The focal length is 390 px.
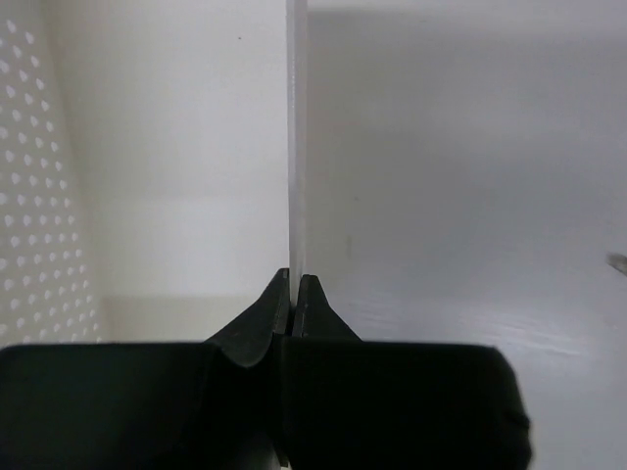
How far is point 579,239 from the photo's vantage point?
0.239m

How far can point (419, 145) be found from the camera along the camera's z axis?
0.778 ft

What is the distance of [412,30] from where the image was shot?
0.217 metres

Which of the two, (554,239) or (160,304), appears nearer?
(160,304)

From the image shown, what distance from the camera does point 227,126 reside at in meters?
0.233

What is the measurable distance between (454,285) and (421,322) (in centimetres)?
3.5

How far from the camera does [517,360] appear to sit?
0.880ft

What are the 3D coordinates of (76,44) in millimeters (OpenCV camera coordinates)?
(-115, -94, 185)

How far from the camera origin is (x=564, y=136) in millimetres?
224

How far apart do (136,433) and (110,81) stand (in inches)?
8.03

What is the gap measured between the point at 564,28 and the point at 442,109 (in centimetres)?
7.3

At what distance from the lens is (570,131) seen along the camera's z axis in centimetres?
22.3

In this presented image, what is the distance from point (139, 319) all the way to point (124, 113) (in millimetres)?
113

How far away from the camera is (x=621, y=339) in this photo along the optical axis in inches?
9.94

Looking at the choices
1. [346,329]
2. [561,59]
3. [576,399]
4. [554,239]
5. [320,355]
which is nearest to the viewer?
[320,355]

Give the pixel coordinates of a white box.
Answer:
[296, 147]

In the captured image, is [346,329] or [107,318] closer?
[346,329]

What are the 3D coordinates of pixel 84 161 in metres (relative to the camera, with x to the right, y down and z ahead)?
(-0.115, -0.039, 0.192)
